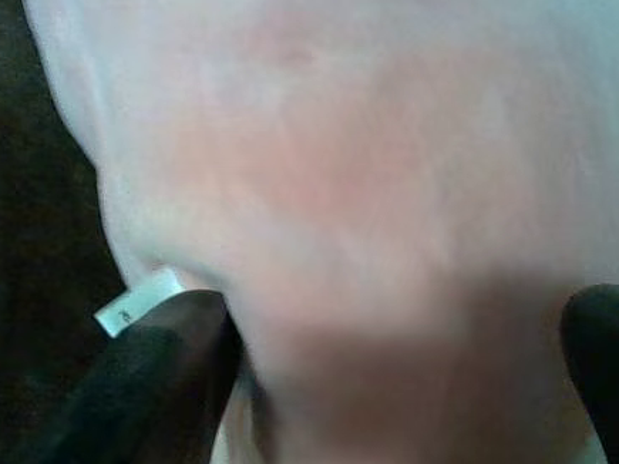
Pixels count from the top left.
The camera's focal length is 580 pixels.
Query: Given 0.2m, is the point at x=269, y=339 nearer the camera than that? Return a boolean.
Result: True
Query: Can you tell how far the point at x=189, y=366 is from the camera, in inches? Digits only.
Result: 3.1
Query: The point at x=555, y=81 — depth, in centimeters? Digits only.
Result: 11.4
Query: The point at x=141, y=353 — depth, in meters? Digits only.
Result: 0.075
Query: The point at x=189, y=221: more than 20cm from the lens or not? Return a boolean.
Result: False
